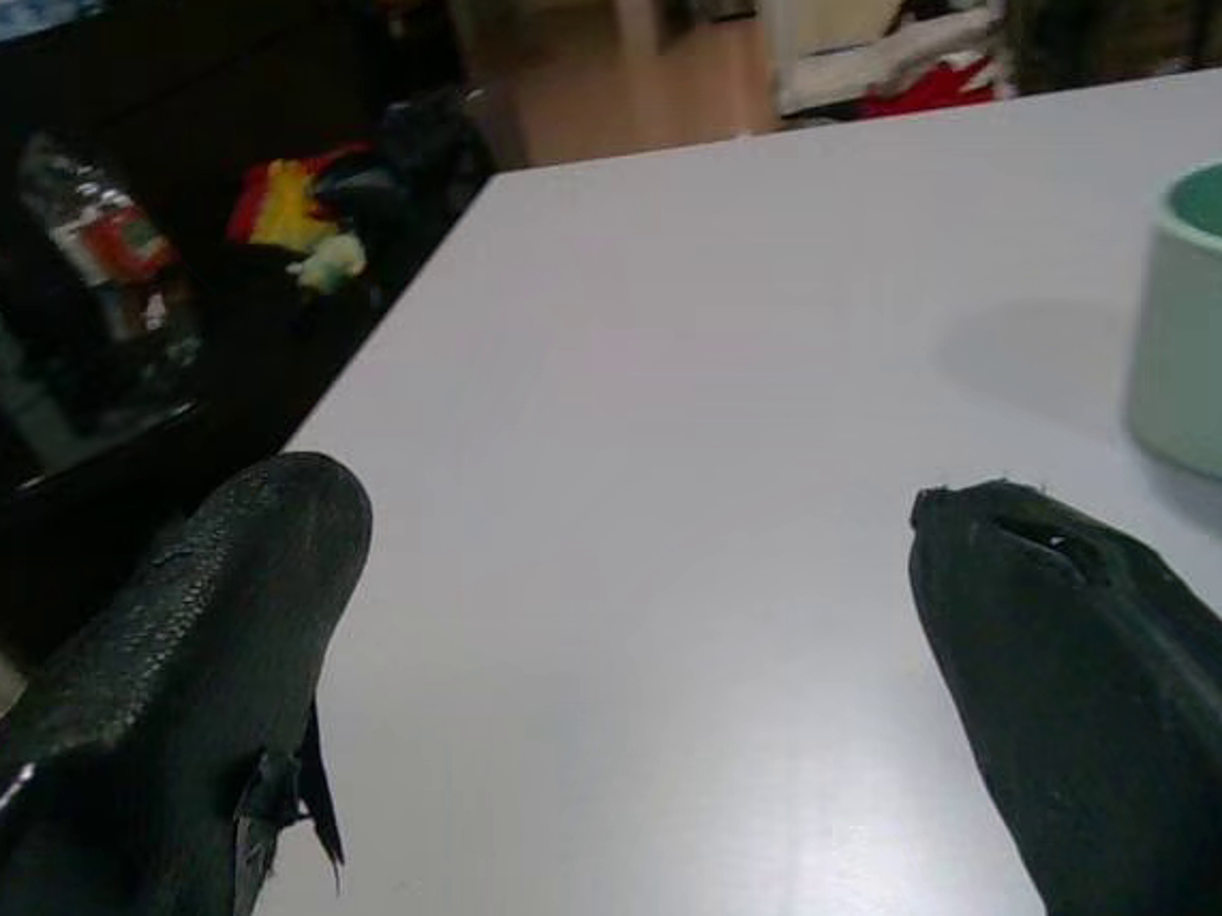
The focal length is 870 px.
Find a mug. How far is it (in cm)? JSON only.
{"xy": [1193, 324], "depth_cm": 25.9}
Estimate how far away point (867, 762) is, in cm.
21.7
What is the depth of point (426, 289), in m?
0.554
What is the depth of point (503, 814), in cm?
22.9
